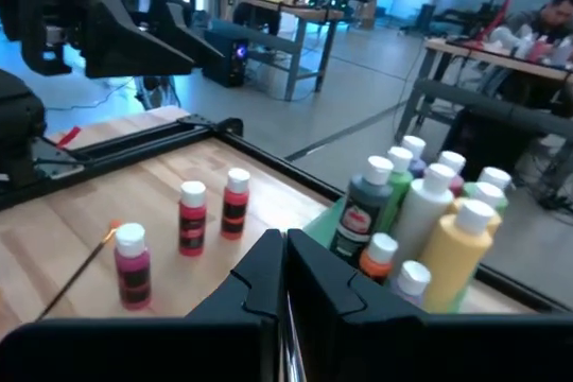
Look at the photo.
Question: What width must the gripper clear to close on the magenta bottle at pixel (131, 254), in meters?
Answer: Around 0.032 meters.

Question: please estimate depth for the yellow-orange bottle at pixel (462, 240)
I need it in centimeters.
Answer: Around 32.8 centimeters.

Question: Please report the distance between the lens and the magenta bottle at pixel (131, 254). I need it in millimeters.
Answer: Around 329 millimeters.

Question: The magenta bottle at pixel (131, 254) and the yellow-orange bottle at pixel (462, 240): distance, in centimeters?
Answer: Around 31.8 centimeters.

